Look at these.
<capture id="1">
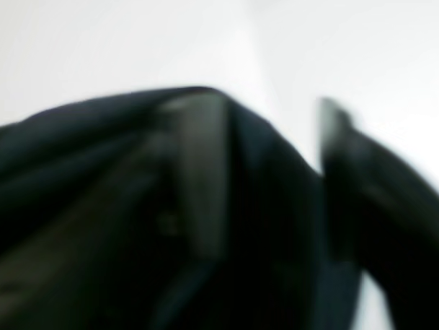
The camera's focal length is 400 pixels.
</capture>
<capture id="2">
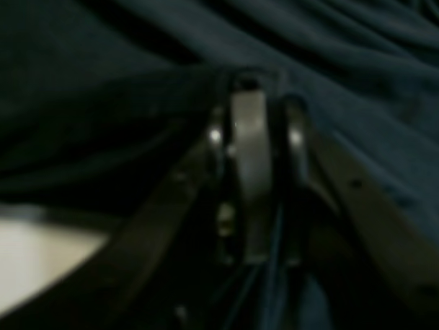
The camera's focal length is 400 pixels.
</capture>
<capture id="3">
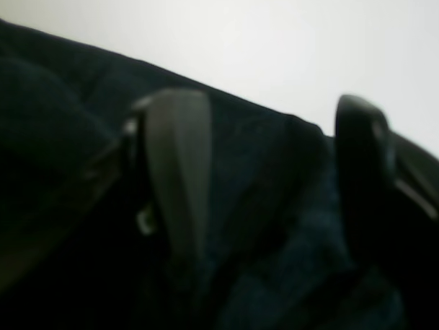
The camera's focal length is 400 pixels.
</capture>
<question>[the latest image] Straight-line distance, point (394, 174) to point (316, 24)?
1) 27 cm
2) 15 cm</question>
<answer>2</answer>
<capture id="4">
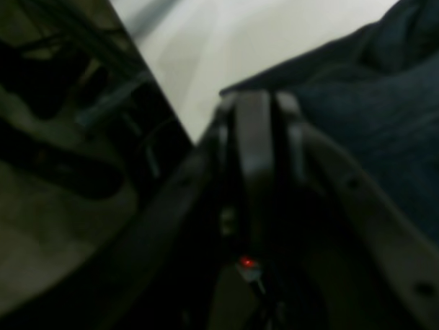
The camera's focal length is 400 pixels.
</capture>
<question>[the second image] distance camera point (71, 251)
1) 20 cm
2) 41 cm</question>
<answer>1</answer>
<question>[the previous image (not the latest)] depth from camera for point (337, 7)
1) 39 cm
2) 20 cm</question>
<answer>2</answer>
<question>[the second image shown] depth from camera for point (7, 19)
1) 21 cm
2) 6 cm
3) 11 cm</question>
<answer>1</answer>
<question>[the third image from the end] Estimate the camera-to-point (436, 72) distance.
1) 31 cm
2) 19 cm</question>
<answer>2</answer>
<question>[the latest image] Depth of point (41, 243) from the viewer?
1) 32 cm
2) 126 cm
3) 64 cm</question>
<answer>2</answer>
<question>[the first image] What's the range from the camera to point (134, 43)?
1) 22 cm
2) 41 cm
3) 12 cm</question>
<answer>1</answer>
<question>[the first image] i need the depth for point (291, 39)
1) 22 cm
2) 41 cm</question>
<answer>1</answer>
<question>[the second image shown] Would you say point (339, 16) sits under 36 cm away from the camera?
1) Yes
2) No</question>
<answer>1</answer>
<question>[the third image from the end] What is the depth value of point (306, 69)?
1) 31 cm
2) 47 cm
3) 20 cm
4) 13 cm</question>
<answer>3</answer>
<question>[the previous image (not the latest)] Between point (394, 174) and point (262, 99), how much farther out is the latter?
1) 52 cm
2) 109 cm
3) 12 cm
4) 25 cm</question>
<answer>3</answer>
